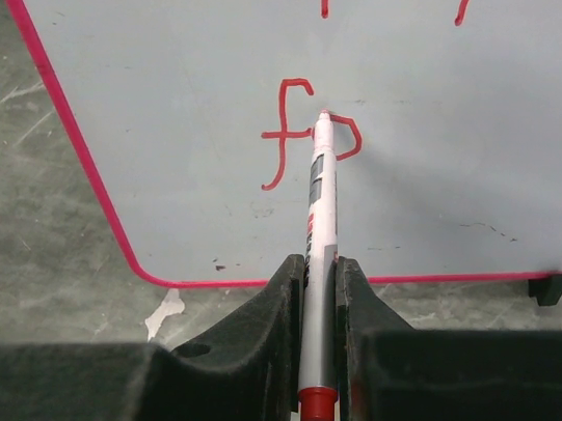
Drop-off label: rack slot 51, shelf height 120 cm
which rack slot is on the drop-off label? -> slot 51
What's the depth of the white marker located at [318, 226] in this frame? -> approximately 0.150 m
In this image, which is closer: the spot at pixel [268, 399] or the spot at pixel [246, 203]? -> the spot at pixel [268, 399]
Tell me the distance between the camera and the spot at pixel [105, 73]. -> approximately 0.198 m
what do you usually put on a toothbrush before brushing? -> toothpaste
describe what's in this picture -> A gripper holds a white and red marker against a pale board with a pink edge, which has red strokes on it, above a grey floor.
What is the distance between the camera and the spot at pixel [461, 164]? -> approximately 0.222 m
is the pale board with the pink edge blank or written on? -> written on
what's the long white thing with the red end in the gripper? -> a marker
